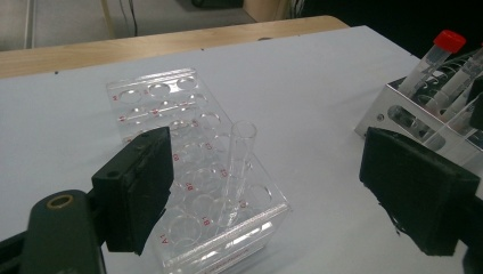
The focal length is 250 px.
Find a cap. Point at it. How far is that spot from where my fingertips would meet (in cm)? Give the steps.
Where the fingertips would meet: pixel (263, 151), depth ≈ 11.2 cm
Cap: pixel (450, 41), depth ≈ 21.5 cm
Ahead = object depth − fingertip depth = 21.5 − 11.2 = 10.3 cm
Right of the fingertips ≈ 17.4 cm
Down from the fingertips ≈ -9.0 cm
Total distance = √(ahead² + right² + down²) = √(10.3² + 17.4² + (-9.0)²) = 22.1 cm
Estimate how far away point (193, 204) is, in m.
0.15
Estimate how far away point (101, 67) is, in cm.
32.7
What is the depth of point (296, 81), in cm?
36.9
